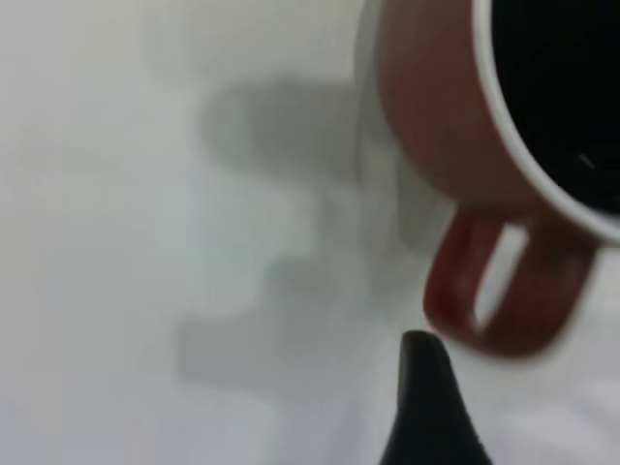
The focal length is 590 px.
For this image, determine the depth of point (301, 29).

Its depth is about 20.2 cm.

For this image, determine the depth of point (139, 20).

Its depth is about 20.4 cm.

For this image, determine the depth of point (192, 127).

Its depth is about 21.0 cm.

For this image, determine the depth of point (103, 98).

Its depth is about 21.0 cm.

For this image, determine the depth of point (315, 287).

Its depth is about 22.1 cm.

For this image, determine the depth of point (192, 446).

Its depth is about 23.7 cm.

